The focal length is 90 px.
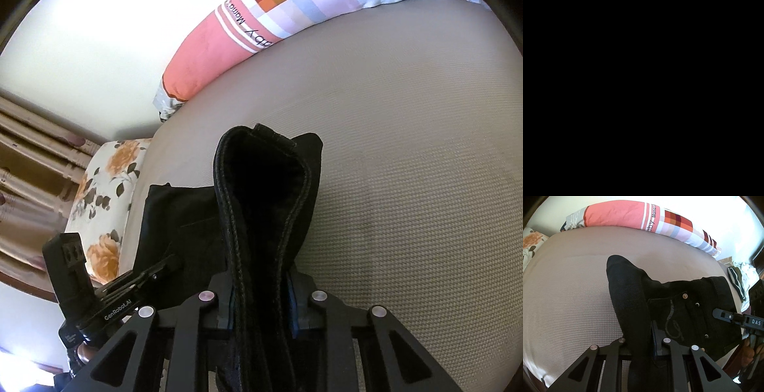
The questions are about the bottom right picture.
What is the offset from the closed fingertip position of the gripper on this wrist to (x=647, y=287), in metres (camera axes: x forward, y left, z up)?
(0.003, -0.005, 0.051)

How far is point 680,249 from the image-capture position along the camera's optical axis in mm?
381

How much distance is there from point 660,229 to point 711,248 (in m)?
0.393

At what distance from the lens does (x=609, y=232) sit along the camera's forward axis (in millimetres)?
303

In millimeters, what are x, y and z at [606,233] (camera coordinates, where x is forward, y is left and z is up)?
(295, 154, 271)

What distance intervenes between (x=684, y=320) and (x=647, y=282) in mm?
88

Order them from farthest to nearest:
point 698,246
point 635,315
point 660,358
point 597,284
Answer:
point 698,246, point 597,284, point 635,315, point 660,358

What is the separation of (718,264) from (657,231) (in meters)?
0.547

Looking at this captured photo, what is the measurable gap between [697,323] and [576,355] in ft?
0.732

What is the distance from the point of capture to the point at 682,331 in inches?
5.42

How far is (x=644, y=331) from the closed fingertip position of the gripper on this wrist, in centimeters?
4.5

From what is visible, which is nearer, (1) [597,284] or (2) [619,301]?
(2) [619,301]

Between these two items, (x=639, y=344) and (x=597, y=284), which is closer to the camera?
(x=639, y=344)

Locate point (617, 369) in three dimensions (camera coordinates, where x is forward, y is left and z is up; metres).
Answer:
(0.046, 0.017, -0.047)

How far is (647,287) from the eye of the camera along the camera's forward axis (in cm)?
13.4

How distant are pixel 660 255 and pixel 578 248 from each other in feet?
0.956

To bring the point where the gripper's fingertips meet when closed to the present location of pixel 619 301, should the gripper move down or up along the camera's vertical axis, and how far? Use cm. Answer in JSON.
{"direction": "up", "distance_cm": 3.1}

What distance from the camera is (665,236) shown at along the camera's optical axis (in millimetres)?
411

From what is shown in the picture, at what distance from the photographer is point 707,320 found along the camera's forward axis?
0.138 meters

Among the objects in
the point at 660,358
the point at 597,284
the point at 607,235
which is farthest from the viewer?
the point at 607,235

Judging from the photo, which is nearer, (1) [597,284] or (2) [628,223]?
(1) [597,284]

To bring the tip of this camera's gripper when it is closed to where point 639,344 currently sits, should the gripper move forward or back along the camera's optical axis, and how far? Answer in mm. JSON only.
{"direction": "back", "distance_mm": 55}

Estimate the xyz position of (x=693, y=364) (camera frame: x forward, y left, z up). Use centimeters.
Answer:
(5.0, -3.7, -5.0)

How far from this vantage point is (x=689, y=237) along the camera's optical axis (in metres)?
0.385

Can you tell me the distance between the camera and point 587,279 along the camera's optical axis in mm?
182

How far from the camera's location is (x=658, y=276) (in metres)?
0.243

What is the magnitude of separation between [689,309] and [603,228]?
47.0cm
